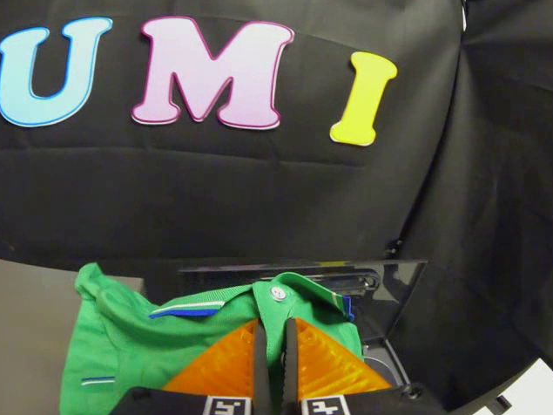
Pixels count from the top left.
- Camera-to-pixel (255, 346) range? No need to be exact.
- Estimated at 4 inches.
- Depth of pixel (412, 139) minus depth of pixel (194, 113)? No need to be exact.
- Pixel (412, 139) is 7 inches farther back.
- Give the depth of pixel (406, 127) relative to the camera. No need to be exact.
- Roughly 30 inches.
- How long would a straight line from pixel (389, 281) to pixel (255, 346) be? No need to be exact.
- I'd say 14 inches.
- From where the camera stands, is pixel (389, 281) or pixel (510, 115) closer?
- The nearer one is pixel (389, 281).
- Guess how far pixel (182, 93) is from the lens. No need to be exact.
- Looks like 23 inches.
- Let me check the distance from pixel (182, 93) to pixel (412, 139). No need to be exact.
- Roughly 27 inches.
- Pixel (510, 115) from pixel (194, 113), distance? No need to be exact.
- About 35 inches, straight-line.
